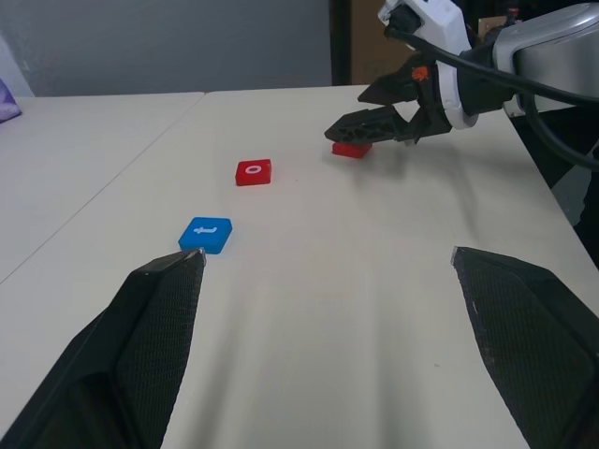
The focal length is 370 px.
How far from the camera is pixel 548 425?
0.066 metres

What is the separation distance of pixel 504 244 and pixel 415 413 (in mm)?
145

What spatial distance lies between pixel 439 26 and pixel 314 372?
0.236 metres

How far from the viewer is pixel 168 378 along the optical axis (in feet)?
0.248

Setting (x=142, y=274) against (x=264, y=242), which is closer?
(x=142, y=274)

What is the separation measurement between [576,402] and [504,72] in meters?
0.208

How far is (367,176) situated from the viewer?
34.4cm

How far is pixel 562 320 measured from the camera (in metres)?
0.064

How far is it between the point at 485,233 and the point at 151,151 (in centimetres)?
36.9

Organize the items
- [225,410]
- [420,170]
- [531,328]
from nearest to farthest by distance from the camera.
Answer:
[531,328] → [225,410] → [420,170]

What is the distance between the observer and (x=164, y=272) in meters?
0.078

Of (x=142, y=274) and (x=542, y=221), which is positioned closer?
(x=142, y=274)

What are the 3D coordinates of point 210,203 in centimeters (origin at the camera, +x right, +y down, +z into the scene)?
(-8.1, -2.1, 33.4)

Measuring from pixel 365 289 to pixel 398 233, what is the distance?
63mm

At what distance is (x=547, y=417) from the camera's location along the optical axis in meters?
0.067

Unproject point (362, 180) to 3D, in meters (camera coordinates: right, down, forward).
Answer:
(0.058, -0.043, 0.341)

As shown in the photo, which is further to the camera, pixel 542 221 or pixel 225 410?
pixel 542 221

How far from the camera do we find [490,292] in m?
0.084

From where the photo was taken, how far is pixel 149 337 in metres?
0.068

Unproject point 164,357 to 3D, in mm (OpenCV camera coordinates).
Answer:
(-27, 27, 74)

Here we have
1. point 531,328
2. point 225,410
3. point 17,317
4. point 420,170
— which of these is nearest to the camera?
point 531,328

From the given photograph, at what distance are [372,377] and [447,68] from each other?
8.40 inches

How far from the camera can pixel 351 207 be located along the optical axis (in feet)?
1.007
